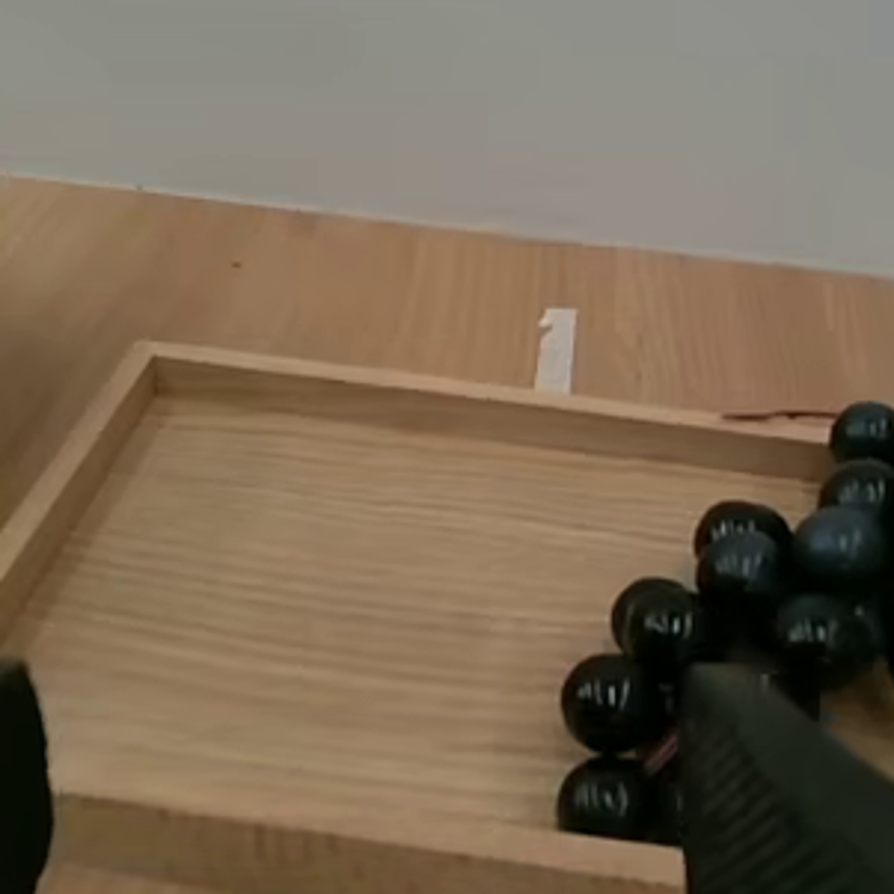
Estimate the fruit @ (610,699)'s real width, not how big it looks in the image.
Roughly 0.020 metres.
Of the two, the wooden tray @ (298,595) and the fruit @ (610,699), which one is farther back?
The wooden tray.
